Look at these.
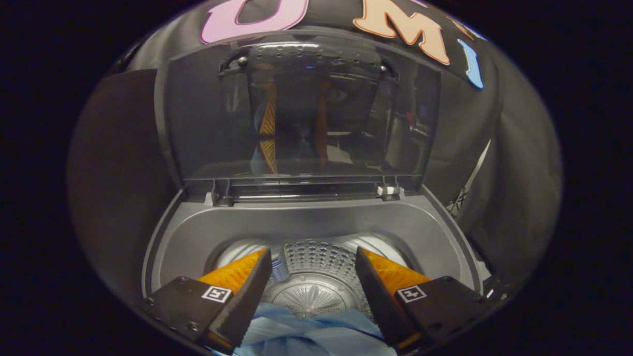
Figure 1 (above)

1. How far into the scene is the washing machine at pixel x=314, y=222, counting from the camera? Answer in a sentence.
Relative to the camera, the washing machine at pixel x=314, y=222 sits at a depth of 22 cm.
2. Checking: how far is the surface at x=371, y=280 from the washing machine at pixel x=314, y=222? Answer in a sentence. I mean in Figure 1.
The surface at x=371, y=280 and the washing machine at pixel x=314, y=222 are 14 cm apart.
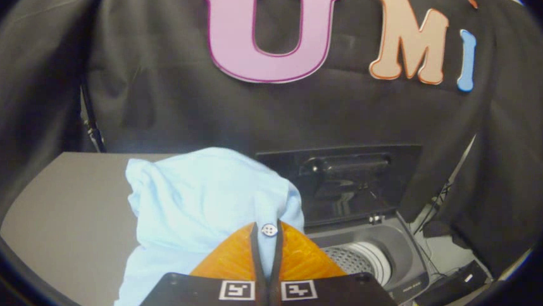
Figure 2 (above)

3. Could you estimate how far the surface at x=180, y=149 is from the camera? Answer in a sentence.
Relative to the camera, the surface at x=180, y=149 sits at a depth of 53 cm.
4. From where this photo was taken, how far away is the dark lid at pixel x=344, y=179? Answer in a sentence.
In this image, the depth of the dark lid at pixel x=344, y=179 is roughly 36 cm.
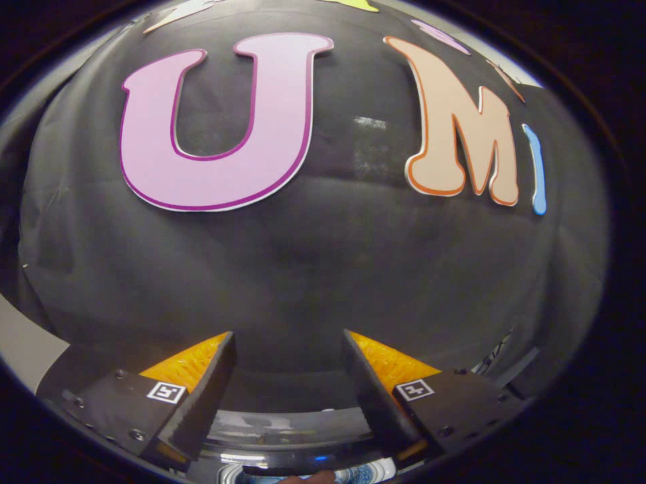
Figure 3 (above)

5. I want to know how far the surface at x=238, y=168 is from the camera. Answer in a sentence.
The photo places the surface at x=238, y=168 at a depth of 21 cm.
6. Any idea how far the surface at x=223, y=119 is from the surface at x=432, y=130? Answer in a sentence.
The segment joining the surface at x=223, y=119 and the surface at x=432, y=130 has a length of 24 cm.
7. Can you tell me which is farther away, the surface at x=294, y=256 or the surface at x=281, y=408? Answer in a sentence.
Checking the surface at x=294, y=256 against the surface at x=281, y=408, the farther from the camera turns out to be the surface at x=281, y=408.
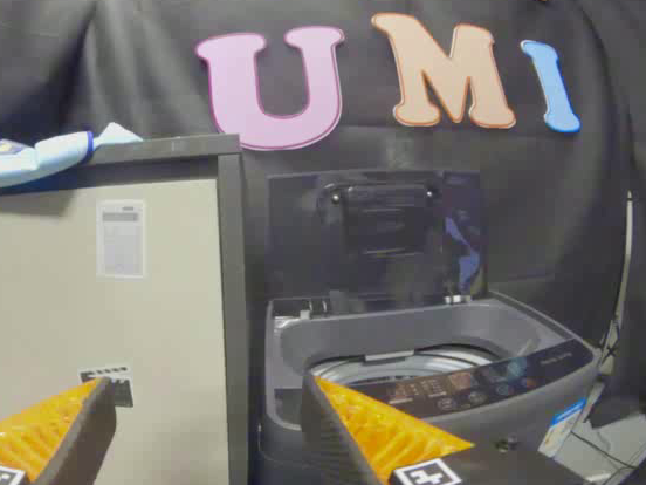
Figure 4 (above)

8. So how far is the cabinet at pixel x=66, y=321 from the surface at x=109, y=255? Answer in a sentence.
The direct distance between the cabinet at pixel x=66, y=321 and the surface at x=109, y=255 works out to 7 cm.
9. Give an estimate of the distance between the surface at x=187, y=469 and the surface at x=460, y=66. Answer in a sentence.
As the crow flies, the surface at x=187, y=469 to the surface at x=460, y=66 is 93 cm.
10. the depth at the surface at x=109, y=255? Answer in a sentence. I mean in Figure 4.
The camera is separated from the surface at x=109, y=255 by 23 cm.
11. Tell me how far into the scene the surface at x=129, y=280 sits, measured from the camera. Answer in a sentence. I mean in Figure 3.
The surface at x=129, y=280 lies at roughly 24 cm from the camera.
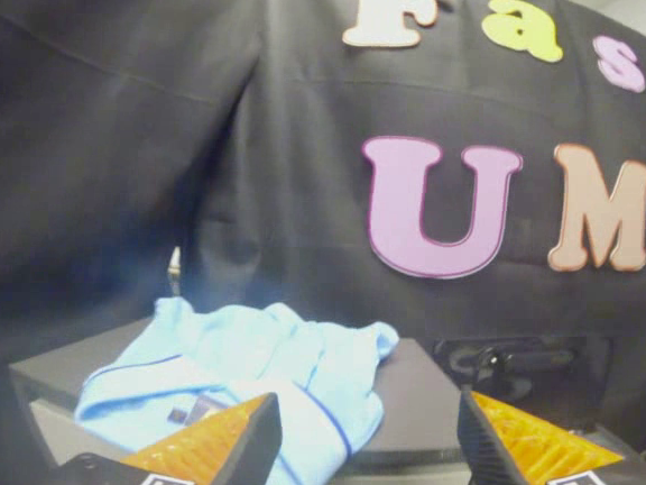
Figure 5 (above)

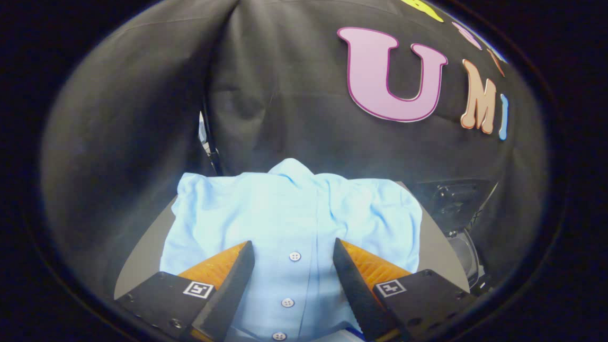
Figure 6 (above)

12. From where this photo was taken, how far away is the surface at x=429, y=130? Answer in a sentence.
The estimated depth of the surface at x=429, y=130 from the camera is 40 cm.
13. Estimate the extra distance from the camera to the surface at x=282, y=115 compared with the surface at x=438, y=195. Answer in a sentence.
The camera's distance to the surface at x=282, y=115 is greater than its distance to the surface at x=438, y=195 by 11 cm.
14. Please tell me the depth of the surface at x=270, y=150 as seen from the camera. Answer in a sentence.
The z-distance from the camera to the surface at x=270, y=150 is 45 cm.
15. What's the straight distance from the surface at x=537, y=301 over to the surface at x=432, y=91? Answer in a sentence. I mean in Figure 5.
Taking depth into account, the surface at x=537, y=301 and the surface at x=432, y=91 are 53 cm apart.
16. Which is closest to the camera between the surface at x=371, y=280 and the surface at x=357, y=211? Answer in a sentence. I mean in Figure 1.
Looking at the surface at x=371, y=280 and the surface at x=357, y=211, the camera sits closer to the surface at x=371, y=280.
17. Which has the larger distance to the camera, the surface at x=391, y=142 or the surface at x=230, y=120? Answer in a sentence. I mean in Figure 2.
Checking the surface at x=391, y=142 against the surface at x=230, y=120, the farther from the camera turns out to be the surface at x=391, y=142.
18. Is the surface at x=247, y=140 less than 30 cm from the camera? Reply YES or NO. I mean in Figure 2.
NO
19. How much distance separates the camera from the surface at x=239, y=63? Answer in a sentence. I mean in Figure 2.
Looking through the camera, the surface at x=239, y=63 is about 41 cm away.
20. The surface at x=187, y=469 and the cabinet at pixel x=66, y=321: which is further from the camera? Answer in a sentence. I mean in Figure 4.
Checking the surface at x=187, y=469 against the cabinet at pixel x=66, y=321, the farther from the camera turns out to be the surface at x=187, y=469.
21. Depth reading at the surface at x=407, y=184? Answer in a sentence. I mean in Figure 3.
The distance from the camera to the surface at x=407, y=184 is 25 cm.
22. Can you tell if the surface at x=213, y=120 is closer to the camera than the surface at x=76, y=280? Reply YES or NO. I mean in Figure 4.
NO
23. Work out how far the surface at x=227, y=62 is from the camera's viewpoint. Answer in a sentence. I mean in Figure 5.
Looking through the camera, the surface at x=227, y=62 is about 56 cm away.
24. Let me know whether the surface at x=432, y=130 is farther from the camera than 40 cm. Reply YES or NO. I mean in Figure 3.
NO
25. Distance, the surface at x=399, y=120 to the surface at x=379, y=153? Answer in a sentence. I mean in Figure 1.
A straight line from the surface at x=399, y=120 to the surface at x=379, y=153 would be 6 cm long.
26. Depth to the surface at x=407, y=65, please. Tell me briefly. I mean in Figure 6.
The depth at the surface at x=407, y=65 is 30 cm.
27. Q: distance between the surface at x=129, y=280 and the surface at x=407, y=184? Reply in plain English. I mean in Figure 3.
Straight-line distance, the surface at x=129, y=280 to the surface at x=407, y=184: 42 cm.
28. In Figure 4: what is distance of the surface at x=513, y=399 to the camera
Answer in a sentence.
The distance between the lens and the surface at x=513, y=399 is 28 cm.
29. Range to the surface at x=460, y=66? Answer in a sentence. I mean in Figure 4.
From where the picture was taken, the surface at x=460, y=66 is about 74 cm away.
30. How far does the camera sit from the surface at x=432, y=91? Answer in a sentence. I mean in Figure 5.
The z-distance from the camera to the surface at x=432, y=91 is 65 cm.
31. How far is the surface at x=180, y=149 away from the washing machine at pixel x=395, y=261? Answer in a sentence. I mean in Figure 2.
The washing machine at pixel x=395, y=261 lies at a distance from the surface at x=180, y=149 of about 65 cm.
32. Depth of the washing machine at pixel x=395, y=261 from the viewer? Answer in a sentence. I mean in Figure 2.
The z-distance from the camera to the washing machine at pixel x=395, y=261 is 37 cm.
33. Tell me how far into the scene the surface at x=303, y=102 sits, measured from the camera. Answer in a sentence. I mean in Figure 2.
Measured from the camera, the surface at x=303, y=102 is 47 cm away.
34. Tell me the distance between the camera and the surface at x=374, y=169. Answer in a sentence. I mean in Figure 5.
The photo places the surface at x=374, y=169 at a depth of 67 cm.
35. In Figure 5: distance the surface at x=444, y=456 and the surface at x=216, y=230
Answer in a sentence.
The estimated distance from the surface at x=216, y=230 to the surface at x=444, y=456 is 56 cm.
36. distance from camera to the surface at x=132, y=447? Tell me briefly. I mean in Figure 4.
The surface at x=132, y=447 sits 26 cm from the camera.
